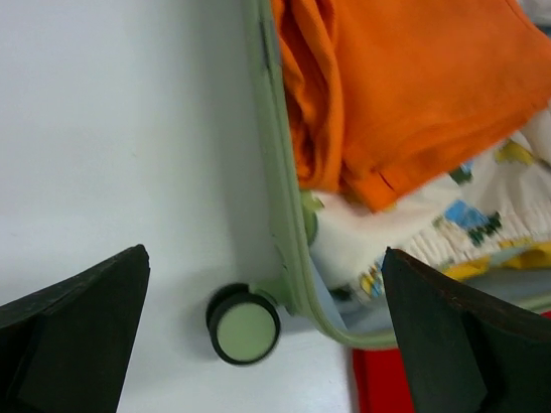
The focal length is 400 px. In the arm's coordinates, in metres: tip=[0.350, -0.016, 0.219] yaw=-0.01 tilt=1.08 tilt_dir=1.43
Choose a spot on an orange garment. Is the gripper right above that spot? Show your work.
Orange garment: at (416, 65)
Spot straight below the gripper: (218, 274)
Error right in the picture ≈ 0.147 m
Error up in the picture ≈ 0.166 m
Picture right, in the arm's axes = (cos(yaw), sin(yaw)) = (cos(-0.01), sin(-0.01)) = (1.000, -0.010)
Picture up, in the arm's axes = (-sin(yaw), cos(yaw)) = (0.010, 1.000)
Move = error right × picture right + error up × picture up = 0.147 × (1.000, -0.010) + 0.166 × (0.010, 1.000) = (0.149, 0.165) m
New position = tip + move = (0.350, -0.016) + (0.149, 0.165) = (0.499, 0.149) m
Length of the move = √(0.149² + 0.165²) = 0.222 m
Lined up (within 0.02 m)? 0.222 ≥ 0.02, so no
